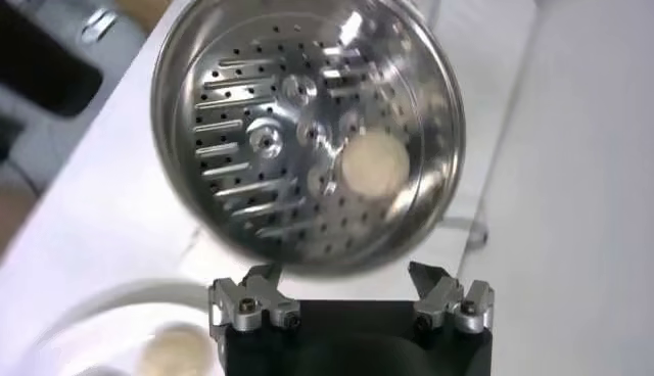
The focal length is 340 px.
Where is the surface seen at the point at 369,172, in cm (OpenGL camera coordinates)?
(4.0, 2.1, -35.2)

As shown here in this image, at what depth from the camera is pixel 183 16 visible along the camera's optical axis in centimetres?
27.9

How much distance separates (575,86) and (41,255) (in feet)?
3.10

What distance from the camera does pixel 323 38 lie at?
39.0 cm

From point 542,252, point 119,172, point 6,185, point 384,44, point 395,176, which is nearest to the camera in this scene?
point 395,176

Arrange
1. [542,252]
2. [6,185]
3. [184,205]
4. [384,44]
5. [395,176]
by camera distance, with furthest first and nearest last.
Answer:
[6,185], [542,252], [384,44], [395,176], [184,205]

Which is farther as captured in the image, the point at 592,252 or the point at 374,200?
the point at 592,252

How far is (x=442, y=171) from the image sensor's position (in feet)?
1.11

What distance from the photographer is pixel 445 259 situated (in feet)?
1.82

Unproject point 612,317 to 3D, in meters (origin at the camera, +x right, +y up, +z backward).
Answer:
(0.531, -0.236, -0.634)

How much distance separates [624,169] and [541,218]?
0.25 m

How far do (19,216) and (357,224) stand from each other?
46.97 inches

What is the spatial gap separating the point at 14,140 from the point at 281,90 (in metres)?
0.88

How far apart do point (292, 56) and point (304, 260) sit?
223 mm

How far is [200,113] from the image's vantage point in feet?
1.11

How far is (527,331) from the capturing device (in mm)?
578

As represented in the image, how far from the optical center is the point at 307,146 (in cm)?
36.8

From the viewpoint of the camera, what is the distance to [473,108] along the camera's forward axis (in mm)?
618

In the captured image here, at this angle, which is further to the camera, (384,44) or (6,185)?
(6,185)

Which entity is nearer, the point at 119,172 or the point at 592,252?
the point at 119,172

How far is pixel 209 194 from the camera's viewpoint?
0.33 meters

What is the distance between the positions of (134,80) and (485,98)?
58.5 cm

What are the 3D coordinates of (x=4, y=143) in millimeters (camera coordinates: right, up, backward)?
(-815, 121, -841)
